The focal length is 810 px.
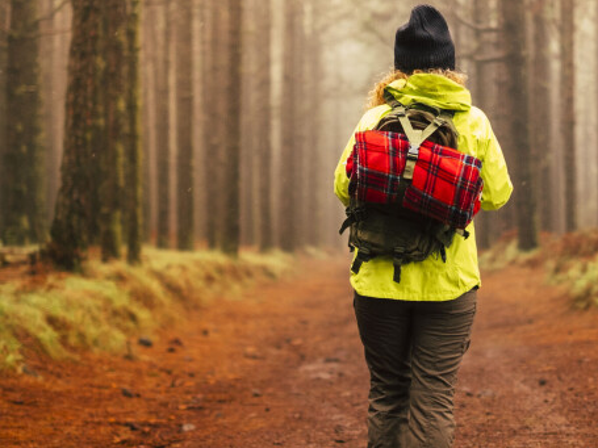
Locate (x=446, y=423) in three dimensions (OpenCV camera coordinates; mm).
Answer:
(659, 894, 3586)

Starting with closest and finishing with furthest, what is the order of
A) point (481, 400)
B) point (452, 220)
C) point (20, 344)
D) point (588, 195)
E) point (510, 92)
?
point (452, 220)
point (481, 400)
point (20, 344)
point (510, 92)
point (588, 195)

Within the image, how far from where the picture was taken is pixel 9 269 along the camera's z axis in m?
13.1

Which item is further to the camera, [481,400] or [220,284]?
[220,284]

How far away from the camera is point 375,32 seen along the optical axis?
86.5ft

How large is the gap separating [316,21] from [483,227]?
17.5 metres

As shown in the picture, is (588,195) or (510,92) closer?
(510,92)

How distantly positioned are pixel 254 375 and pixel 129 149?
8104mm

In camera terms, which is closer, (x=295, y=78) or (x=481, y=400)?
(x=481, y=400)

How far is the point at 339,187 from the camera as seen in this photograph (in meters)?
3.70

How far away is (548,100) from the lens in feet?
89.7

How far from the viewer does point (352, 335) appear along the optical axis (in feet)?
40.2

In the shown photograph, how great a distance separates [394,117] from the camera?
11.9ft

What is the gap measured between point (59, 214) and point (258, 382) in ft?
16.1

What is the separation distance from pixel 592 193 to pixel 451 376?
57.7 metres

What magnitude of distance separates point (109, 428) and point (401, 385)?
3641mm

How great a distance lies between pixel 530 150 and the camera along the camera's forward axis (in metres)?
22.7

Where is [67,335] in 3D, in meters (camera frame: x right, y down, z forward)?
(-2.51, 1.22, 9.51)

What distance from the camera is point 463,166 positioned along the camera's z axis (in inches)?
135

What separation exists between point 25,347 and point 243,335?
4667mm

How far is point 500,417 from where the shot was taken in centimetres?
629

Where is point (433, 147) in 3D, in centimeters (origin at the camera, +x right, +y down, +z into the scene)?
(58, -33, 343)

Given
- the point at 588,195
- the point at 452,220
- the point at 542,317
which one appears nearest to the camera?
the point at 452,220
